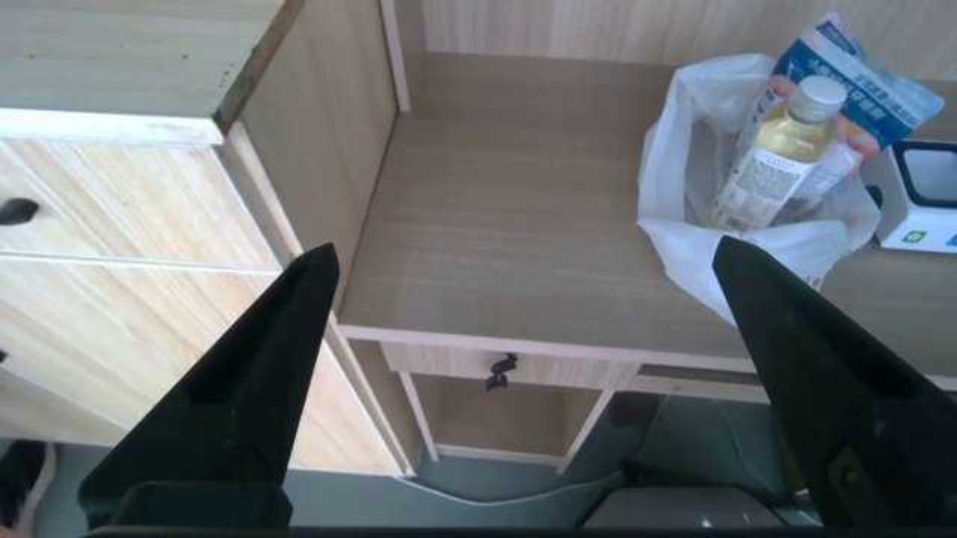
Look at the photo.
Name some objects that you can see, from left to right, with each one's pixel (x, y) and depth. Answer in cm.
1. light wooden cabinet: [174, 157]; 29.8 cm
2. light wooden cabinet: [503, 266]; 53.5 cm
3. white plastic bag: [688, 153]; 57.9 cm
4. blue snack pouch: [881, 108]; 47.5 cm
5. white box: [912, 184]; 52.8 cm

